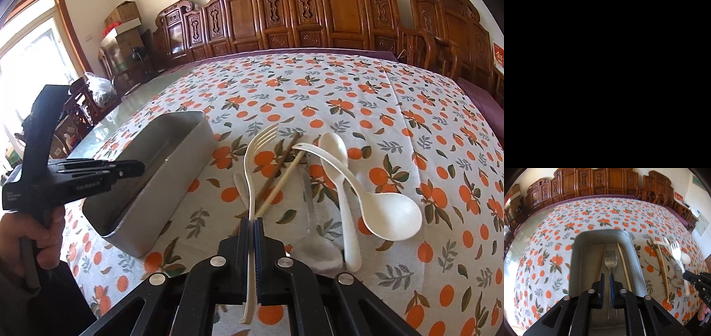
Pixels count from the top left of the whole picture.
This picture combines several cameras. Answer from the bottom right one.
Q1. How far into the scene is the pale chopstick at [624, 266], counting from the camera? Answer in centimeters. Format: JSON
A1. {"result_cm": 18.1}

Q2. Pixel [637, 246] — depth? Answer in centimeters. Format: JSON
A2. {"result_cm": 22.5}

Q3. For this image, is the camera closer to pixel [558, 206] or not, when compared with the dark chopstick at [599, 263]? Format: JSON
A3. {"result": false}

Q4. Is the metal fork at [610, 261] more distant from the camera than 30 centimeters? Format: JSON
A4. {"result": false}

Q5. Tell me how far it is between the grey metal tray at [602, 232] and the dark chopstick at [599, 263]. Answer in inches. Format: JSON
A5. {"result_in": 2.9}

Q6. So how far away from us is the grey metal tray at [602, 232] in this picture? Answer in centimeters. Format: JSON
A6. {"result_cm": 18.4}

